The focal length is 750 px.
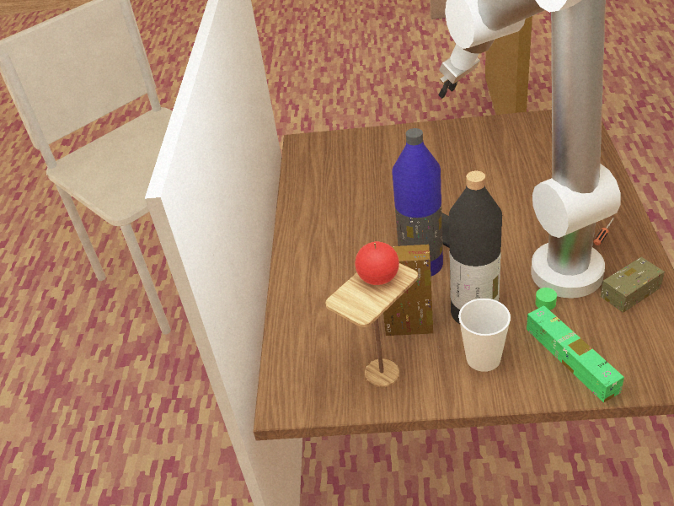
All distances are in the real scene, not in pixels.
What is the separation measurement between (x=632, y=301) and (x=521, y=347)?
8.86 inches

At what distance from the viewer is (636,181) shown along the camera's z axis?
2594 millimetres

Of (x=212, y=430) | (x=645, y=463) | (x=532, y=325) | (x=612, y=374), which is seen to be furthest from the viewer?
(x=212, y=430)

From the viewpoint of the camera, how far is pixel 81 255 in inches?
103.83

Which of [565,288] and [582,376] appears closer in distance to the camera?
[582,376]

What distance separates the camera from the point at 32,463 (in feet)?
6.577

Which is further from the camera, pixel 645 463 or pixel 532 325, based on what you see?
pixel 645 463

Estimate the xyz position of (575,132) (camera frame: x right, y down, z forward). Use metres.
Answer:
(0.385, -0.194, 1.221)

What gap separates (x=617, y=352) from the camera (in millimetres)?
1302

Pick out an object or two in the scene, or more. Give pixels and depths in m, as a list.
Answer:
- bottle (419,198): 1.363 m
- cup (484,321): 1.312 m
- cylinder (546,298): 1.384 m
- box (575,354): 1.257 m

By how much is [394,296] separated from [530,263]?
44.0 cm

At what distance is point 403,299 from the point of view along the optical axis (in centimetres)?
132.7

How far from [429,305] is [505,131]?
686 mm

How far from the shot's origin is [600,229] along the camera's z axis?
1.541m

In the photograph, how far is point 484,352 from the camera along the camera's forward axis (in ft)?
4.136

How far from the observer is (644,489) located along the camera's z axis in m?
1.753

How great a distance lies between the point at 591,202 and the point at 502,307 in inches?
9.27

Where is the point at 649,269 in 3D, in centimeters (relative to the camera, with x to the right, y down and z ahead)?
(57.4, 3.0, 138.2)
